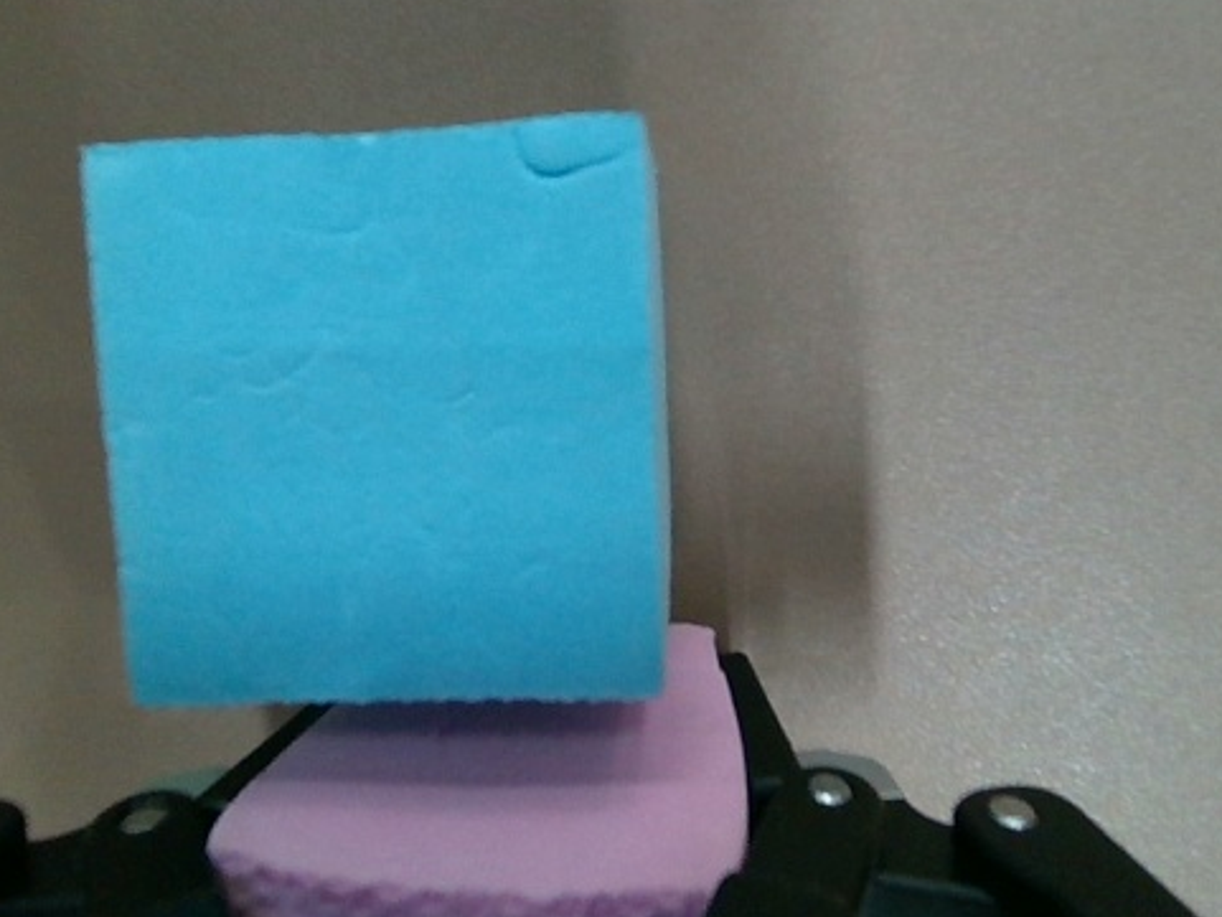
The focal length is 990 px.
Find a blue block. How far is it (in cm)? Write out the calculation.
Position in the image: (382, 344)
Edge pixels: (365, 135), (401, 698)
Size in the image = √((401 − 365)² + (698 − 135)²) = 564 px
Physical size ≈ 5.8 cm
Depth = focal length × physical size / size in the image = 990 × 5.8 / 564 = 10.2 cm
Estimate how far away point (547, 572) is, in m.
0.101
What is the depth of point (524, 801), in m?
0.107
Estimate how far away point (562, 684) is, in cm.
10.2
